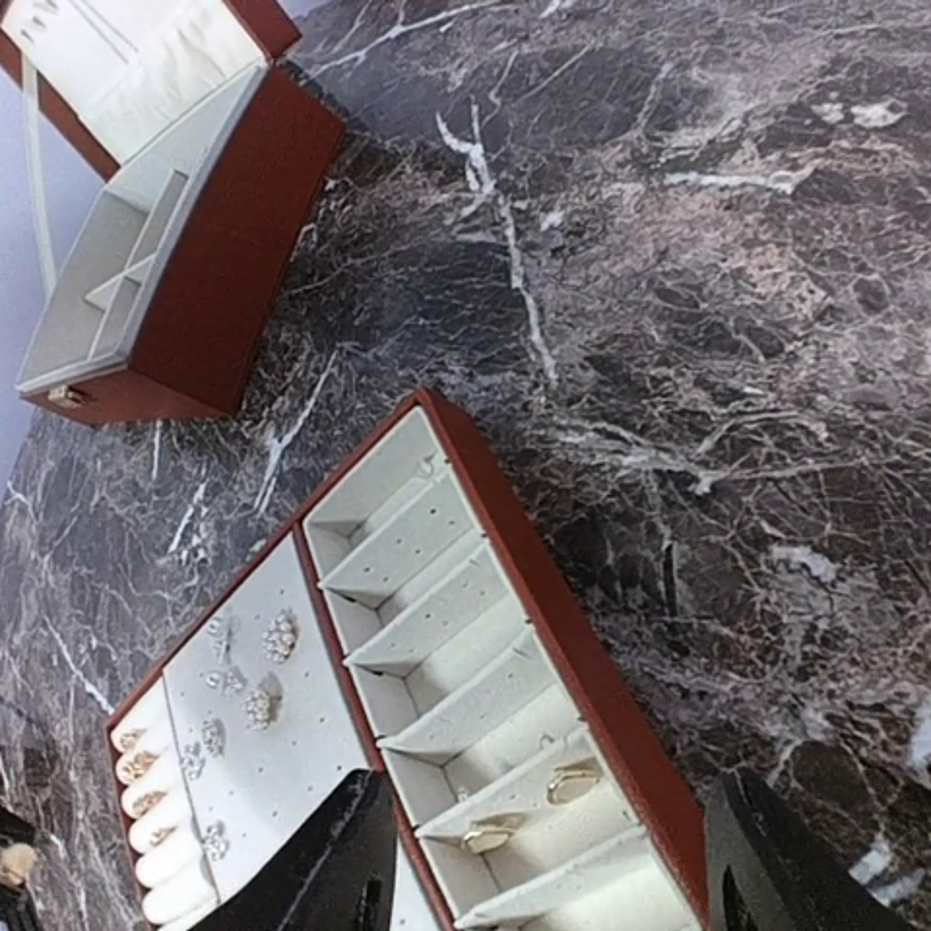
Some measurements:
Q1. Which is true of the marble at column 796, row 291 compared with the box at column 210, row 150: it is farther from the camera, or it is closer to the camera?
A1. Closer

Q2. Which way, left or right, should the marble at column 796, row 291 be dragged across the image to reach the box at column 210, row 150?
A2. Left

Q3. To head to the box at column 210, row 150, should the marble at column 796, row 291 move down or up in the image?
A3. Up

